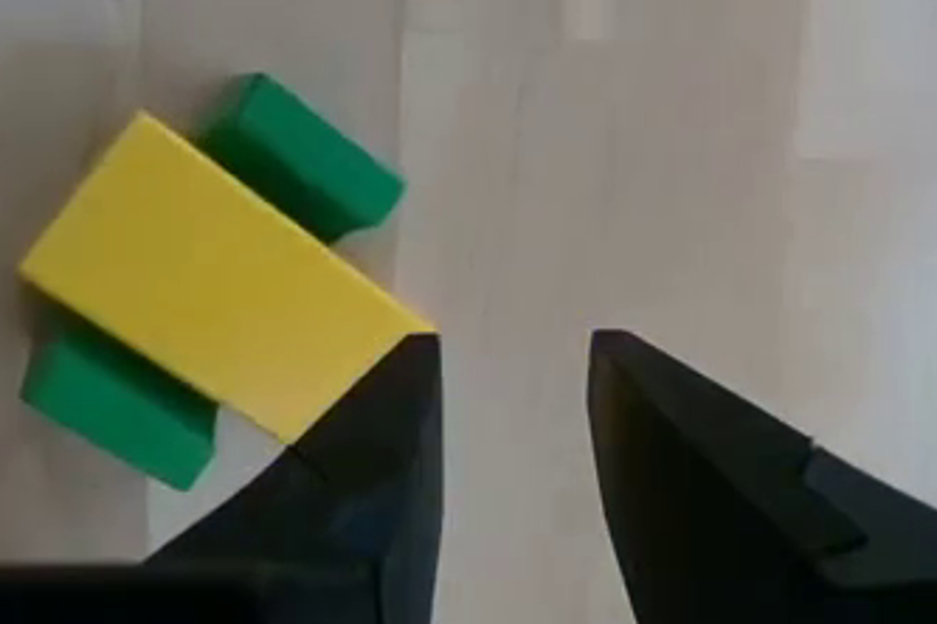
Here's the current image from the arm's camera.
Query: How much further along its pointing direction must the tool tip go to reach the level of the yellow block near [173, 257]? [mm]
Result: 30 millimetres
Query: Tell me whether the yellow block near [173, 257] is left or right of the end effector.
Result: left
